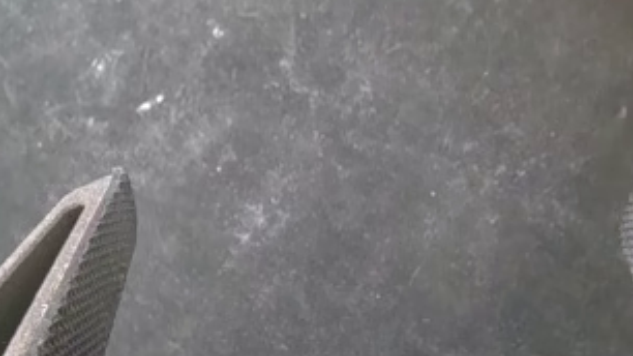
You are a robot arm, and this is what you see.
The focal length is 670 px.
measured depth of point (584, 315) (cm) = 18.9
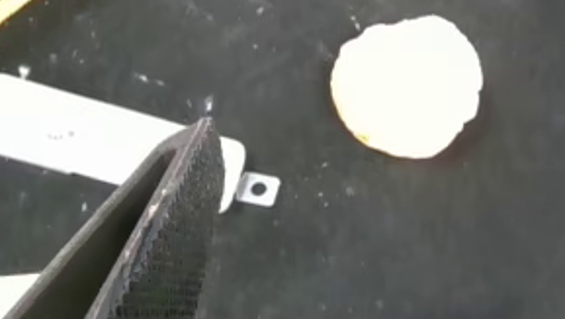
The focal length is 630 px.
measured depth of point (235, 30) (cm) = 36.7
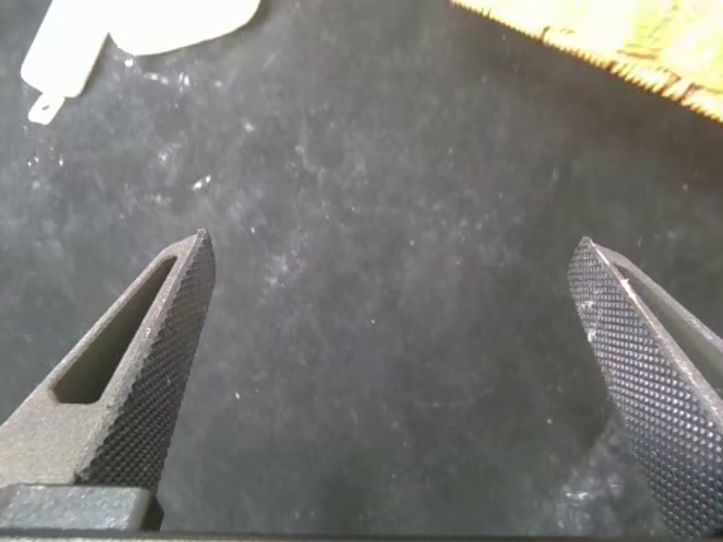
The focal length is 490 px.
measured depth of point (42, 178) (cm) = 27.2
